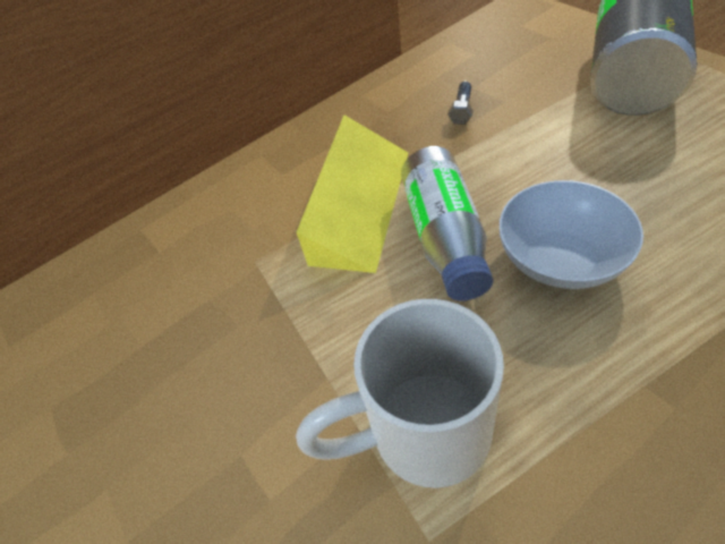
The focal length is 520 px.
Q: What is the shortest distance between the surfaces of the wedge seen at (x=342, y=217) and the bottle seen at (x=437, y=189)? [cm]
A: 1.2 centimeters
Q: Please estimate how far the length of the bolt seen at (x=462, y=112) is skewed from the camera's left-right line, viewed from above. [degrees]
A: 77 degrees
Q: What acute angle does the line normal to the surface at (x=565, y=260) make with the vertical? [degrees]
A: 0 degrees
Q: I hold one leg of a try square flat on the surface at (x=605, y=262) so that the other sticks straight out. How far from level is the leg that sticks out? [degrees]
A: 52 degrees
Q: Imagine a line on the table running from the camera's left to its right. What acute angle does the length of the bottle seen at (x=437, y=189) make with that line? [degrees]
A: 81 degrees
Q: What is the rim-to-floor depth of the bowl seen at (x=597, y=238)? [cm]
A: 2.8 centimeters
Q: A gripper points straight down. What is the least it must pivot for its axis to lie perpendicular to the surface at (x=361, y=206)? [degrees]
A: 36 degrees
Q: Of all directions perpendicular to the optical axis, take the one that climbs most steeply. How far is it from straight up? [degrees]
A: 51 degrees
